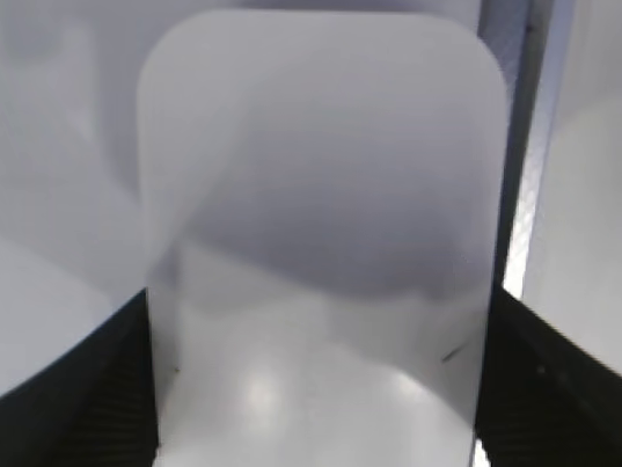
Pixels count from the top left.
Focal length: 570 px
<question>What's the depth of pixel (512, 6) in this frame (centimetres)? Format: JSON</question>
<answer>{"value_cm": 10.9}</answer>
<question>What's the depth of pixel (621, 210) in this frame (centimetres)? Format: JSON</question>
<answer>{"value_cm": 13.1}</answer>
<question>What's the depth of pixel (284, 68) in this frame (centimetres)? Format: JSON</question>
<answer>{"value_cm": 8.6}</answer>
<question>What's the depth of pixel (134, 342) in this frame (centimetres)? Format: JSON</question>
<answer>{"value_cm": 9.6}</answer>
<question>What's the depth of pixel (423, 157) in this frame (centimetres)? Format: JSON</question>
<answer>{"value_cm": 8.9}</answer>
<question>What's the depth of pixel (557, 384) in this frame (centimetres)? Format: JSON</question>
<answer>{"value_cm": 8.0}</answer>
